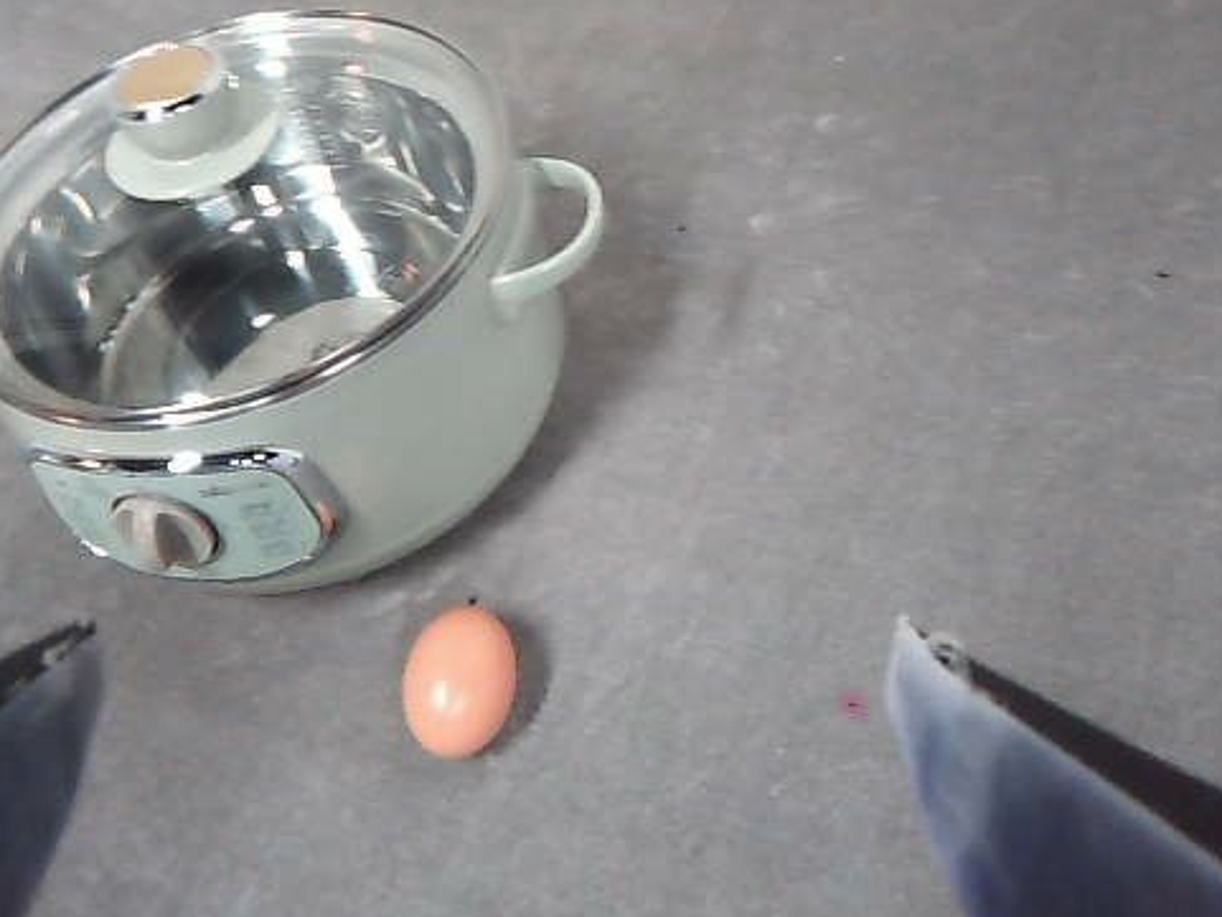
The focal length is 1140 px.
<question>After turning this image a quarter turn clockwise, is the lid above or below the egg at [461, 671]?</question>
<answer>Above.</answer>
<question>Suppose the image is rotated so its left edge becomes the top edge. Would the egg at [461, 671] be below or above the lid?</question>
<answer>Below.</answer>
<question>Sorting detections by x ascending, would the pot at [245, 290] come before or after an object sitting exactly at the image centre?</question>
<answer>Before.</answer>
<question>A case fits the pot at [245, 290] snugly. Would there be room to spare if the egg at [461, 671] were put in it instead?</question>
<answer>Yes.</answer>
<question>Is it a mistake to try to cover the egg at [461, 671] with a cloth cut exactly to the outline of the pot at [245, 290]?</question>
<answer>No.</answer>
